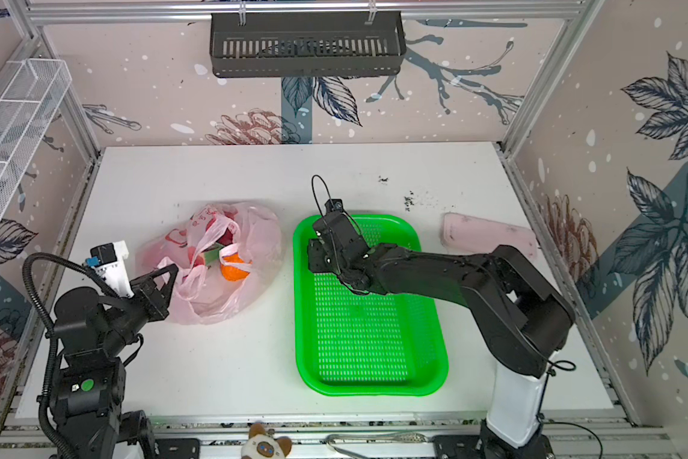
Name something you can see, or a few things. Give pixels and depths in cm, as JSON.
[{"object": "metal tongs", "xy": [411, 438], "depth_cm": 77.1}, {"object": "white wire mesh shelf", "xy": [18, 113], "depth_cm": 88.9}, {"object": "black hanging wire basket", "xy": [243, 44], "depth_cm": 97.4}, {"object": "brown white plush toy", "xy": [264, 455], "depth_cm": 72.5}]
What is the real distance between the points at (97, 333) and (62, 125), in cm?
74.7
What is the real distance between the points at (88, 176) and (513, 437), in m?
1.154
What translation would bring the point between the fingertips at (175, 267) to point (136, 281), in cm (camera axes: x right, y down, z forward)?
-4.5, 0.9, -7.3
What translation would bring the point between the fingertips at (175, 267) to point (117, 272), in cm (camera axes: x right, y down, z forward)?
-6.7, -1.0, -9.2
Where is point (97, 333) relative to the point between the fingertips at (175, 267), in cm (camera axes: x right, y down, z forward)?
-6.4, 5.7, -17.4
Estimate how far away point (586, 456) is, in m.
0.757
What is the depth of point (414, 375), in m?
0.832
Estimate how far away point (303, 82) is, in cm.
115.3
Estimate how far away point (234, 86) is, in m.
1.153
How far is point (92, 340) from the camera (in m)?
0.570
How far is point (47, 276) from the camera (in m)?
1.043
